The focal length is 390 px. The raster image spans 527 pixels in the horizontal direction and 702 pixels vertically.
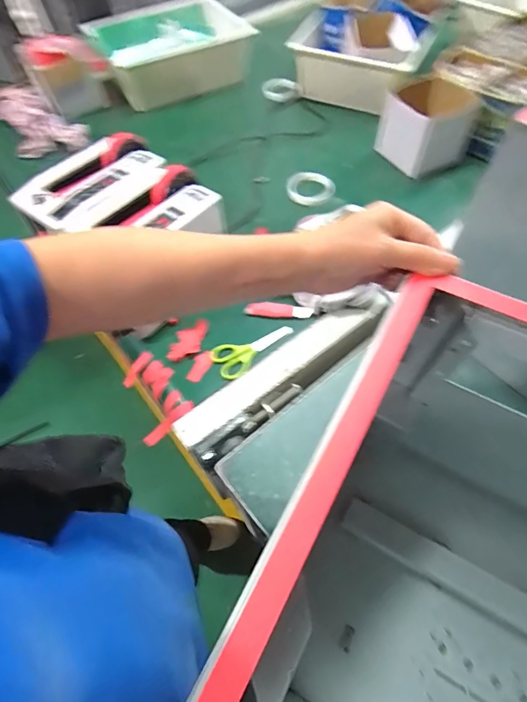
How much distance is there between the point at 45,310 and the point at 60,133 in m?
0.875

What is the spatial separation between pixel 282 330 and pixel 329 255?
1.159 feet

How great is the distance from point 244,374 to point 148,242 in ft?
1.116

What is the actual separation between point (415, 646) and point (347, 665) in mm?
76

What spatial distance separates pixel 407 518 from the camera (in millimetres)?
475

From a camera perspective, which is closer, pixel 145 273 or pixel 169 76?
pixel 145 273

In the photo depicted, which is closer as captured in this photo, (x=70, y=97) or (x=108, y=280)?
(x=108, y=280)

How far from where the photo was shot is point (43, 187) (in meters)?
0.601

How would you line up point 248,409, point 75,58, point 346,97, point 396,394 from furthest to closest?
point 346,97
point 75,58
point 248,409
point 396,394

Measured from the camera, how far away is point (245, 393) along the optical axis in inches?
21.96

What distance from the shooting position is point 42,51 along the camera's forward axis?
2.917 ft

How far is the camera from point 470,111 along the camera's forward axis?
73.6 cm

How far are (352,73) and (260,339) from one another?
29.68 inches

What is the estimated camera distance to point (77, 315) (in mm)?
276

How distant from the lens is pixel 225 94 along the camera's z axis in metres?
1.014

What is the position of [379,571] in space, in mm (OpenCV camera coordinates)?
(133, 254, 448)

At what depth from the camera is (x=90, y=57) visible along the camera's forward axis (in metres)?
0.917

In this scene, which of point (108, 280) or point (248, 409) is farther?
point (248, 409)

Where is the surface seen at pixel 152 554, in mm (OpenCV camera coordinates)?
(-121, 221, 423)

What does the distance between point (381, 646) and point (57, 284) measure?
476mm

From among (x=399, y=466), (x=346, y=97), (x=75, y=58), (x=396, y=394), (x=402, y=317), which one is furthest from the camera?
(x=346, y=97)

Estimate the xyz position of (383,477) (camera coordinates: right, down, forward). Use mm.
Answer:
(150, 159, 486)

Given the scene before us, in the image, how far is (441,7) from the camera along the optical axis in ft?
3.196
